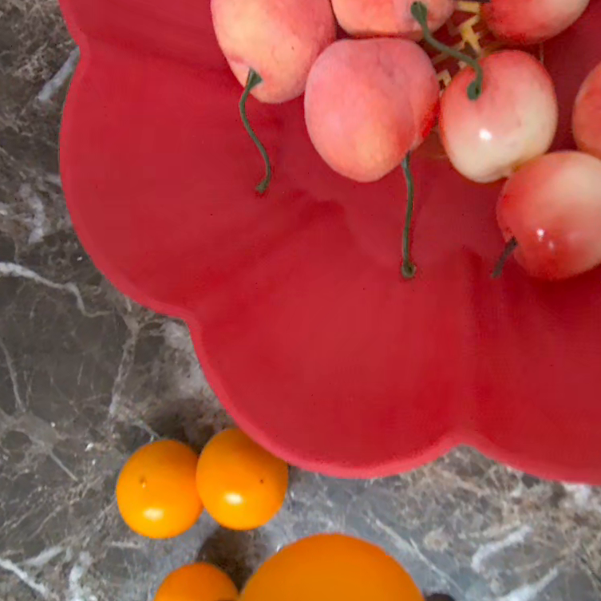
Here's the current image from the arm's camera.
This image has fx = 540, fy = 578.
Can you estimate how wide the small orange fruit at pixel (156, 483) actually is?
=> The small orange fruit at pixel (156, 483): about 2.8 centimetres.
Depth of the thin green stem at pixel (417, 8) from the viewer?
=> I'd say 16.2 centimetres.
